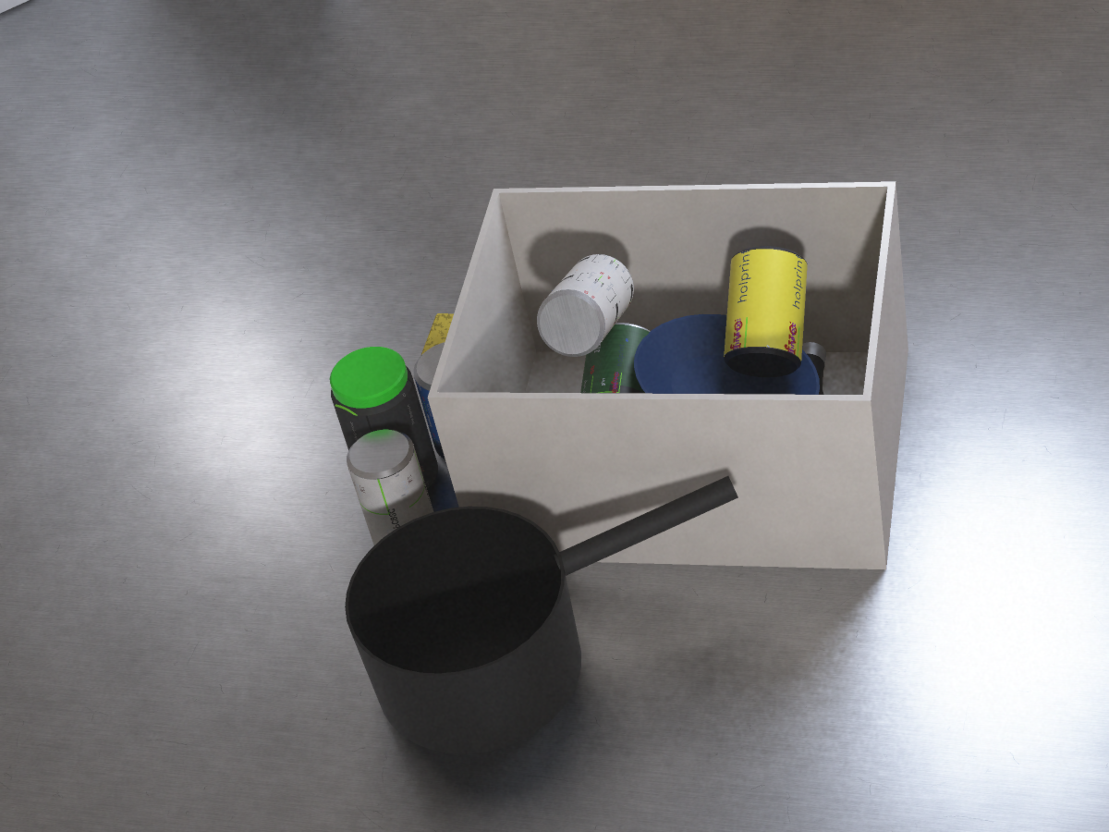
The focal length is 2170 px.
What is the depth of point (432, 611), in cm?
207.5
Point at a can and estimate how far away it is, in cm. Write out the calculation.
Location: (585, 305)
Edge pixels: (560, 283), (611, 327)
Span in the image = √((611 - 560)² + (327 - 283)²) = 67 px
Actual span ≈ 6.4 cm
Depth = focal length × actual span / span in the image = 2170 × 6.4 / 67 = 207.3 cm
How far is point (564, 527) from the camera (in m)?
2.063
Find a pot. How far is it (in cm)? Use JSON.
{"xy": [479, 615], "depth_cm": 206.1}
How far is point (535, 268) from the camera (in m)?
2.233
